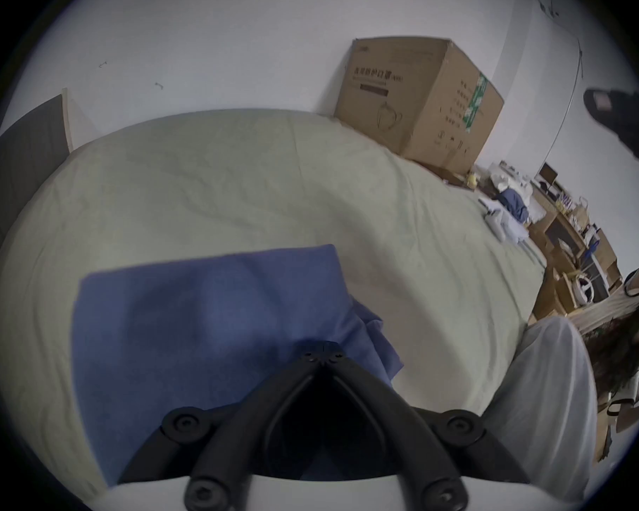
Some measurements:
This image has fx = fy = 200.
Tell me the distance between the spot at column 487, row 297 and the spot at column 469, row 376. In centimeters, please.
14cm
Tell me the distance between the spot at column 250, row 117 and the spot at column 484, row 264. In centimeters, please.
84cm
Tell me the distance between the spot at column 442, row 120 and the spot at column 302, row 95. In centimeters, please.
70cm
